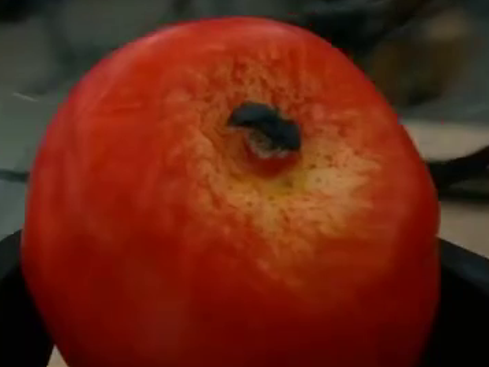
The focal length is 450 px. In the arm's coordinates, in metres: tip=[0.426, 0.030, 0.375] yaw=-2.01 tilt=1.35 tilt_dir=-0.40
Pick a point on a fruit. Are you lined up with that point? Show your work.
Fruit: pixel (230, 266)
Where the gripper would land if lowered straight down: (222, 233)
Error right in the image ≈ 0.002 m
Error up in the image ≈ -0.038 m
Image right, in the arm's axes = (cos(yaw), sin(yaw)) = (cos(-2.01), sin(-2.01)) = (-0.425, -0.905)
Image up, in the arm's axes = (-sin(yaw), cos(yaw)) = (0.905, -0.425)
Move = error right * image right + error up * image up = 0.002 * (-0.425, -0.905) + (-0.038) * (0.905, -0.425) = (-0.035, 0.014) m
New position = tip + move = (0.426, 0.030) + (-0.035, 0.014) = (0.391, 0.044) m
Length of the move = sqrt((-0.035)^2 + 0.014^2) = 0.038 m
Lined up (within 0.02 m)? 0.038 >= 0.02, so no
